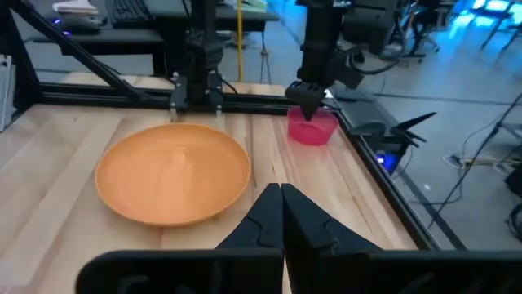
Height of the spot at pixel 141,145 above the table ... 0.017 m
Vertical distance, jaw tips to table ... 0.258 m
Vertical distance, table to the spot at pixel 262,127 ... 0.000 m
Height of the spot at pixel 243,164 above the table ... 0.026 m
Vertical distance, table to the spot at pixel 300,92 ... 0.160 m
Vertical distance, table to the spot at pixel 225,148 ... 0.019 m
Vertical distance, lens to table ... 0.338 m
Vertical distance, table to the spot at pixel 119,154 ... 0.023 m
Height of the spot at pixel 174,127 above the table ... 0.026 m
